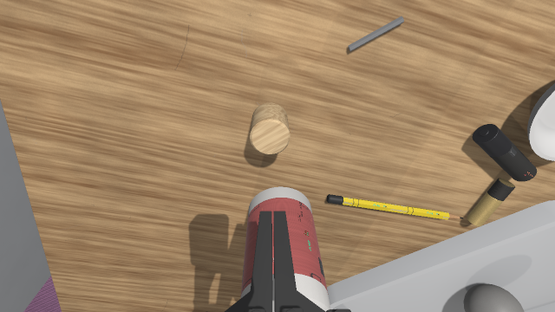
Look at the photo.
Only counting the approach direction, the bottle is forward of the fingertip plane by 4.4 centimeters.
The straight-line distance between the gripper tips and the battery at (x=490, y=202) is 23.7 centimeters.
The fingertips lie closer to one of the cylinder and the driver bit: the cylinder.
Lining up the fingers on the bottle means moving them 1.9 centimeters right and 6.5 centimeters down.
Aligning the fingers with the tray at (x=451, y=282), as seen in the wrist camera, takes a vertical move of 21.5 centimeters down.
